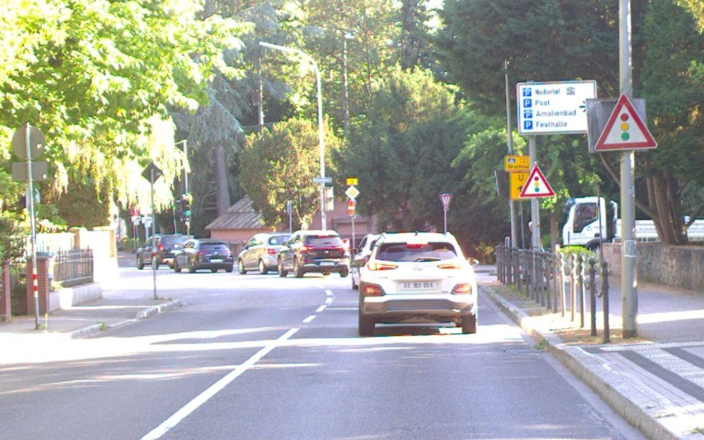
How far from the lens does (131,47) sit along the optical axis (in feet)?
154

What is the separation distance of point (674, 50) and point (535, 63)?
232 inches

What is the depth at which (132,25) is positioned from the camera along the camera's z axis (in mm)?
46028

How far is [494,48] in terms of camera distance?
56653 millimetres

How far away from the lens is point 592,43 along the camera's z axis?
5652 centimetres

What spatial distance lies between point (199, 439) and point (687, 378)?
560cm

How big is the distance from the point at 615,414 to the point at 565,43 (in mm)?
37116

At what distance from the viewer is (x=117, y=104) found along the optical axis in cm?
4967

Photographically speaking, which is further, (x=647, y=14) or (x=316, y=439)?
(x=647, y=14)

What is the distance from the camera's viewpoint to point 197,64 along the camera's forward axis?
1902 inches

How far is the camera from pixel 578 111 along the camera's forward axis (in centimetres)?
5127

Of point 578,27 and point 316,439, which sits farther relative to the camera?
point 578,27

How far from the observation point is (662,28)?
55.1 metres

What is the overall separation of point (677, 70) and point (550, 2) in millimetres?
5863

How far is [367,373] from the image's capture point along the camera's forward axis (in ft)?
81.5

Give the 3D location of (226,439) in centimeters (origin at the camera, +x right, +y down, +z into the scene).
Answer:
(-98, 169, 1716)

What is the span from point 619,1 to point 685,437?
1666 inches

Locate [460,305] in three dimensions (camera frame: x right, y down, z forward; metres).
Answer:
(1.63, 1.28, 33.04)

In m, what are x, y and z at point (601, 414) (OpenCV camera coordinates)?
(2.22, 1.72, 19.50)

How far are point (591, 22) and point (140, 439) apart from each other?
138 ft
